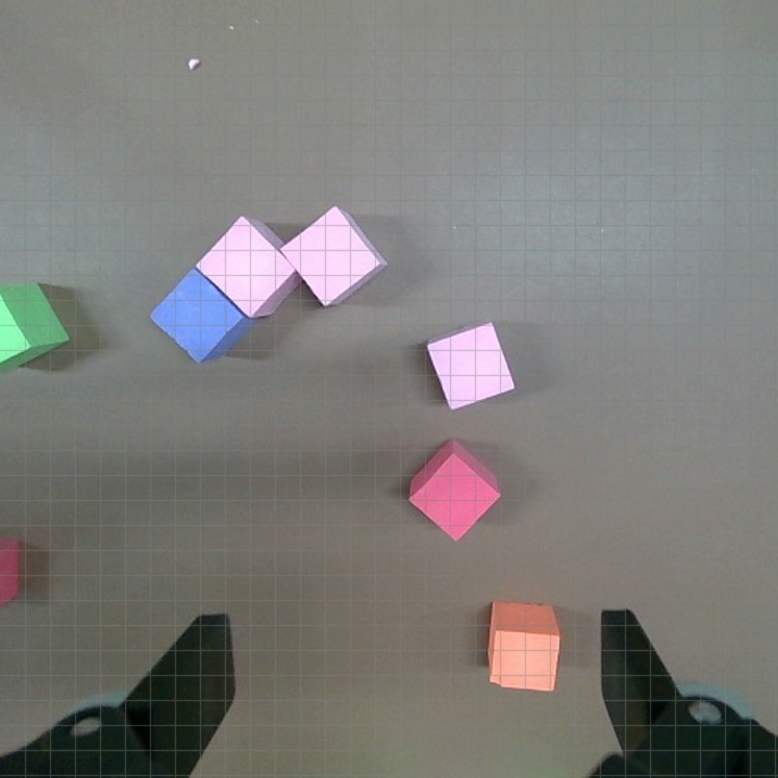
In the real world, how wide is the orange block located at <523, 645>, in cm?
6.7
